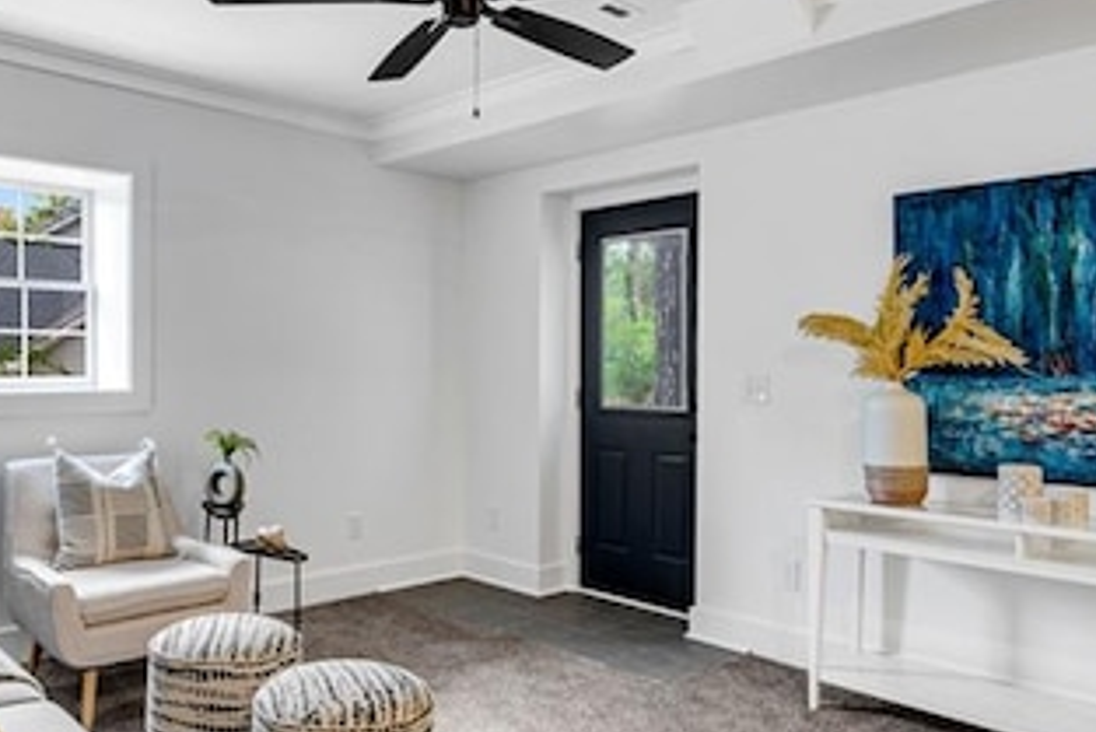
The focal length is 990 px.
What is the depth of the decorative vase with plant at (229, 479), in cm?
418.8
